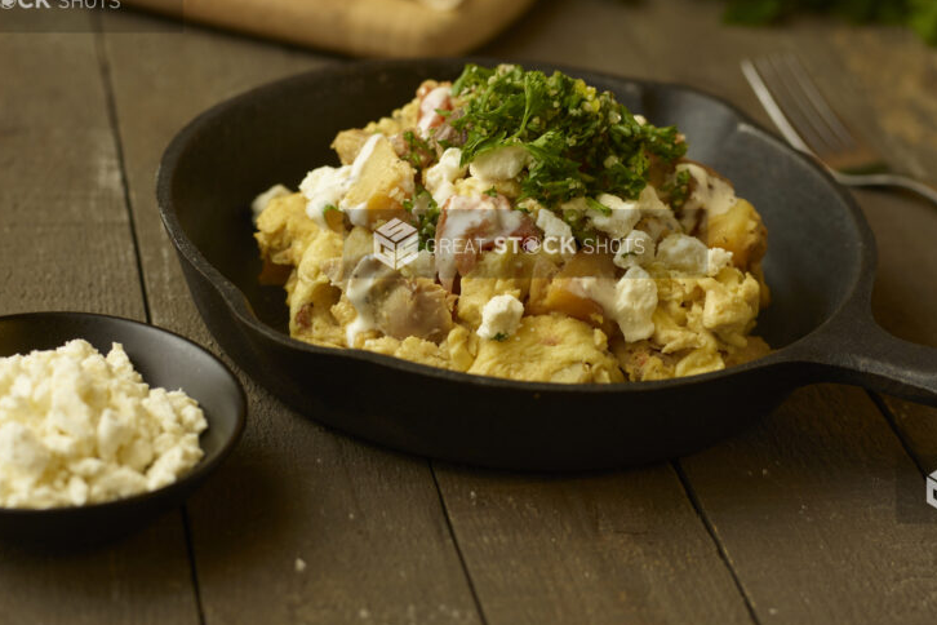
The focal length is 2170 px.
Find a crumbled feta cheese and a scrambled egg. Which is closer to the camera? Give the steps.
Crumbled feta cheese: at (52, 429), depth ≈ 54.9 cm
Scrambled egg: at (514, 260), depth ≈ 60.7 cm
Compare the depths: 54.9 < 60.7
Answer: crumbled feta cheese
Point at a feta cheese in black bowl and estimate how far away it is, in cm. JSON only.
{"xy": [53, 425], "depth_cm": 54.8}
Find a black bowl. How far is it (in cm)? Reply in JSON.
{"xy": [49, 335], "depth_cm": 60.4}
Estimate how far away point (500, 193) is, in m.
0.610
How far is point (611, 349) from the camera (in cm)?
61.5
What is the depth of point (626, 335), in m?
0.609
